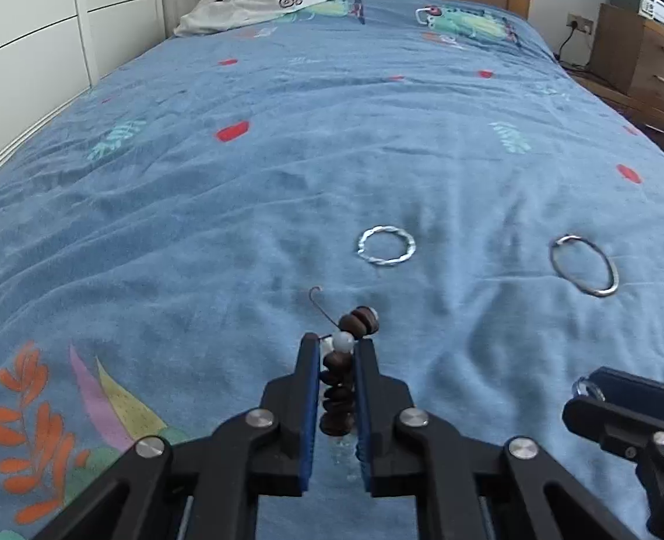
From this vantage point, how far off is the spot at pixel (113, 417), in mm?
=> 169 millimeters
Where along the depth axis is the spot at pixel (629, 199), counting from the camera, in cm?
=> 32.3 centimeters
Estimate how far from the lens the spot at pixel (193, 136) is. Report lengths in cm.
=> 37.4 centimeters
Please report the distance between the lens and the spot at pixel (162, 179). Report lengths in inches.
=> 12.1 inches
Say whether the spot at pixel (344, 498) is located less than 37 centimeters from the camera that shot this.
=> yes
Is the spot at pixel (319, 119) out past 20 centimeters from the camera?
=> yes
